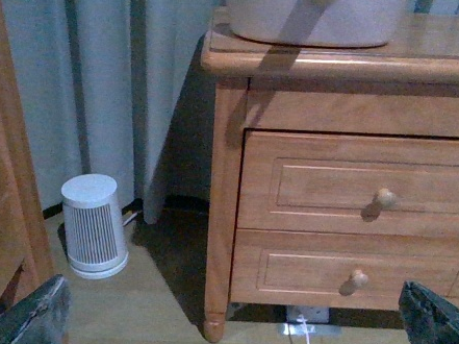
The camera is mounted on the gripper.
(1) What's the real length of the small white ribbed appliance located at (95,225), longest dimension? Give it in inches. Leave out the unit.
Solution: 8.6
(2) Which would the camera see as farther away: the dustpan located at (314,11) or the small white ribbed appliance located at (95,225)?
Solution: small white ribbed appliance
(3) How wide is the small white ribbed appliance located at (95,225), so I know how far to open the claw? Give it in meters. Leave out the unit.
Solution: 0.126
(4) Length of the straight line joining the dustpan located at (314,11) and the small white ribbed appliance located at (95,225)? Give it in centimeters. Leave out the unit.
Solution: 57.0
